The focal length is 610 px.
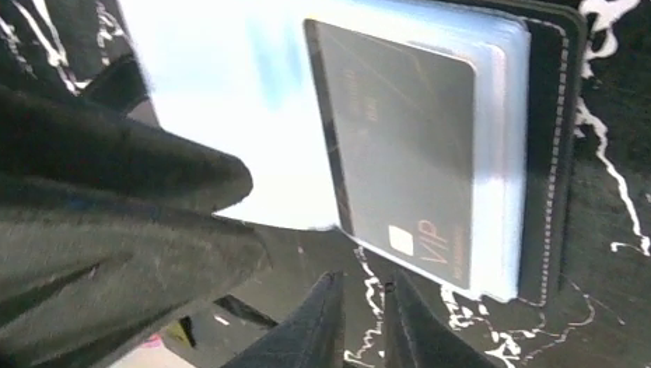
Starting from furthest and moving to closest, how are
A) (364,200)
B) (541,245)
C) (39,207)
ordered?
1. (364,200)
2. (541,245)
3. (39,207)

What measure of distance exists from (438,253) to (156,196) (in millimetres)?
88

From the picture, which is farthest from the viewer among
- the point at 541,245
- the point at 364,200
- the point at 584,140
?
the point at 364,200

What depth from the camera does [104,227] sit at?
132mm

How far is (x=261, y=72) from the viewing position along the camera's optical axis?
194 mm

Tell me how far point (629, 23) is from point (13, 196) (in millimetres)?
131

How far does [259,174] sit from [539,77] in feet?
0.385

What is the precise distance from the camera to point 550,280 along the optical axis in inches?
7.36

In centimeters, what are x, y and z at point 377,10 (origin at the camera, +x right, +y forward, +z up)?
(1.3, 15.4, 4.4)

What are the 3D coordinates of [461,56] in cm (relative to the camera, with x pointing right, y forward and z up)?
(3.3, 14.4, 3.0)

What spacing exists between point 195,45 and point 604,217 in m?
0.138

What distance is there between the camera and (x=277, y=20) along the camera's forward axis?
0.176 m

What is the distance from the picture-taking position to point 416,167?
17.6 centimetres

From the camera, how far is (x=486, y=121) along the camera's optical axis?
0.151 m

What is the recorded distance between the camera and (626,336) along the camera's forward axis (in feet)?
0.599

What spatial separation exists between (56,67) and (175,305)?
20.1 centimetres

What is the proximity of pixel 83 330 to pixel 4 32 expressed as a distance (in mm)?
228

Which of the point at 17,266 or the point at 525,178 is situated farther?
the point at 525,178

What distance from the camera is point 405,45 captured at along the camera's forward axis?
152mm

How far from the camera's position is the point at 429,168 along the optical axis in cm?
17.3

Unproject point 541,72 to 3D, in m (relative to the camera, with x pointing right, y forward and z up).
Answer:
(0.050, 0.139, 0.026)

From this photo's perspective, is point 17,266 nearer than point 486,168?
Yes

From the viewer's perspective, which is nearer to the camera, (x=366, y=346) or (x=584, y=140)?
(x=584, y=140)
